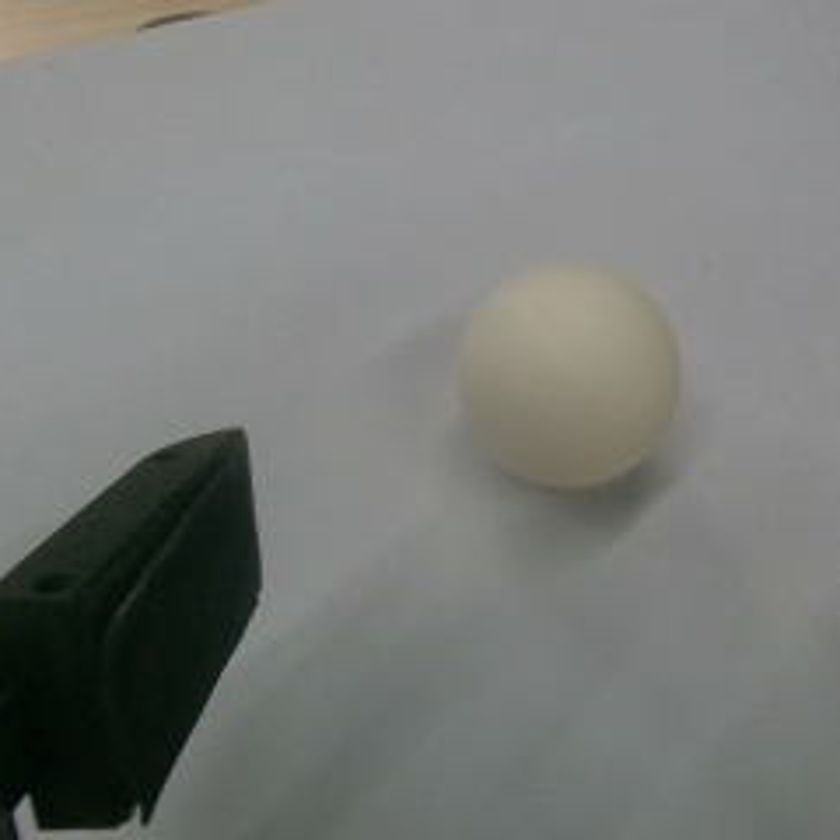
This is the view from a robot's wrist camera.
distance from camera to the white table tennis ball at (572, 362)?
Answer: About 0.121 m
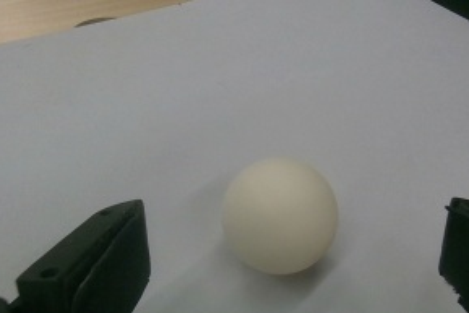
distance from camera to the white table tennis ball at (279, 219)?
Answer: About 0.106 m
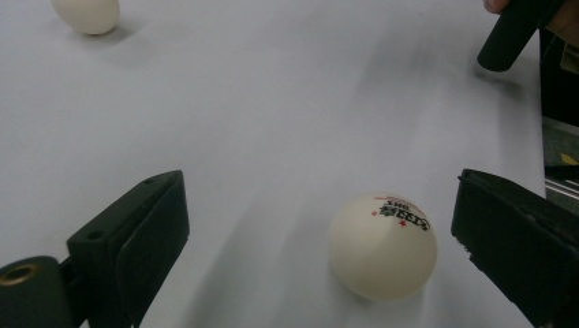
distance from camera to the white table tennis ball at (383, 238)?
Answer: About 0.098 m
